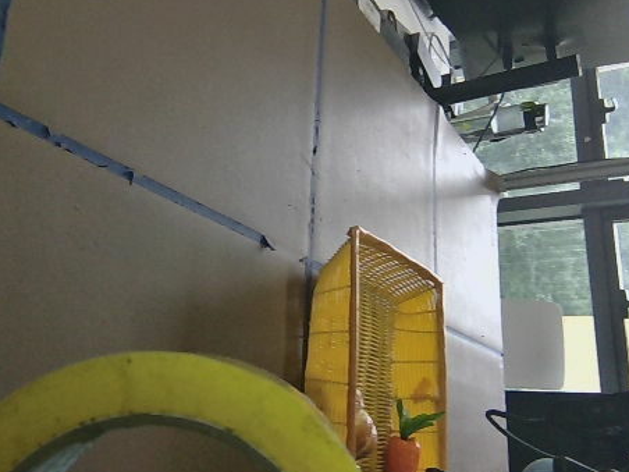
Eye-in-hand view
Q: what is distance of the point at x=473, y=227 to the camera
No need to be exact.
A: 133 cm
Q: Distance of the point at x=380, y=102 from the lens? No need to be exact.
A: 96 cm
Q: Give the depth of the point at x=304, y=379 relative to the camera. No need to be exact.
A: 70 cm
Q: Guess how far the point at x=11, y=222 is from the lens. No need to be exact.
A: 41 cm
